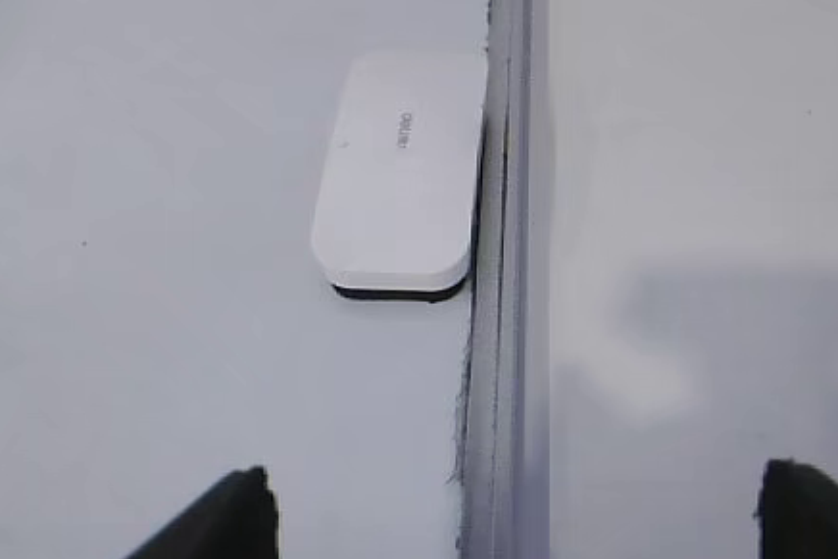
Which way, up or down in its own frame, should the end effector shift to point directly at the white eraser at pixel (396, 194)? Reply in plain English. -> In the gripper's own frame, the vertical direction toward the white eraser at pixel (396, 194) is down.
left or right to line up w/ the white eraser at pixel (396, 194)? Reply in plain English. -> From the hand's current position, the white eraser at pixel (396, 194) is to the left.
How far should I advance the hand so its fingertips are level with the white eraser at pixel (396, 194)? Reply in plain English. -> Counting only the direction the gripper points, the white eraser at pixel (396, 194) is ahead of the jaw tips by 26.3 centimetres.
